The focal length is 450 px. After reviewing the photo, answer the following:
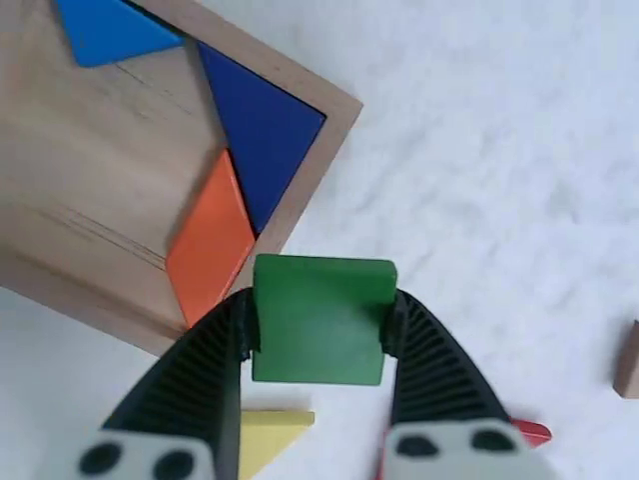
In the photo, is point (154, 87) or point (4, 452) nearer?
point (154, 87)

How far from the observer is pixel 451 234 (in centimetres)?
17.1

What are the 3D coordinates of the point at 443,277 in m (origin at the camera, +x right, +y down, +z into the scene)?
(0.044, 0.014, 0.176)

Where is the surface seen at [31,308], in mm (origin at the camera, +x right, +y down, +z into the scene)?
(-115, 26, 173)

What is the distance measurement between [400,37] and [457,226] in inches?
2.75

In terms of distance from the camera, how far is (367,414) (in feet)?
0.632

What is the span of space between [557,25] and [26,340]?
0.226m

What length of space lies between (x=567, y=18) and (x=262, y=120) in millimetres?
108

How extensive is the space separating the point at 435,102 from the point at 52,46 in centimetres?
12.9

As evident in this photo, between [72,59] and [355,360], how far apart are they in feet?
0.433

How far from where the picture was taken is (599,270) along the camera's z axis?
177 millimetres

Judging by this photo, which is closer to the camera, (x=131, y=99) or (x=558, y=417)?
(x=131, y=99)

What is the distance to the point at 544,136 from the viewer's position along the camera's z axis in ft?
0.531

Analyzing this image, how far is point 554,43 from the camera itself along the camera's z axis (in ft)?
0.502

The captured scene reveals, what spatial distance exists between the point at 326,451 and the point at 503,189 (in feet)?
0.434

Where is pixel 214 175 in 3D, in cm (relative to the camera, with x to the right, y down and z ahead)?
(-3.9, -2.2, 15.2)

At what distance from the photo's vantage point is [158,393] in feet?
0.286

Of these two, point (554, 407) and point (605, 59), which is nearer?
point (605, 59)

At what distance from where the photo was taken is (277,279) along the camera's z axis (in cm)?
11.6

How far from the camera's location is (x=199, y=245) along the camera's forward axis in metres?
0.159

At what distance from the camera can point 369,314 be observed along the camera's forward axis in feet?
0.393
